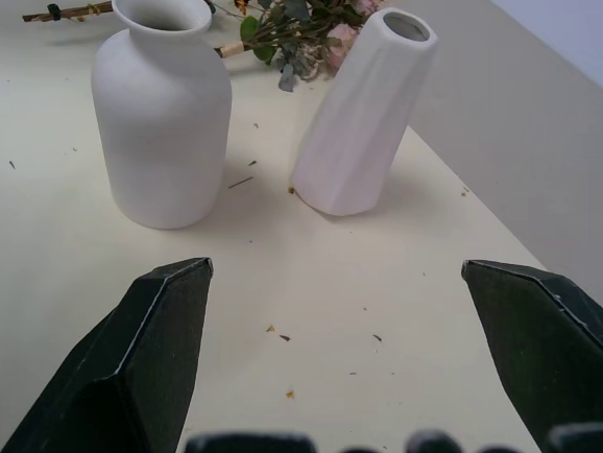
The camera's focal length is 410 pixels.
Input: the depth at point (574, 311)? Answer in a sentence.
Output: The depth of point (574, 311) is 0.067 m.
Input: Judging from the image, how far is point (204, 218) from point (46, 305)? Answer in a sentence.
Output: distance from point (204, 218) to point (46, 305) is roughly 0.117 m
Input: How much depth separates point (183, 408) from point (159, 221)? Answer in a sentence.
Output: Taking point (183, 408) as the reference, point (159, 221) is farther away by 0.205 m.
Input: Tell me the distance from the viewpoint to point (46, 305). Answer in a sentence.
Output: The estimated depth of point (46, 305) from the camera is 0.242 m.
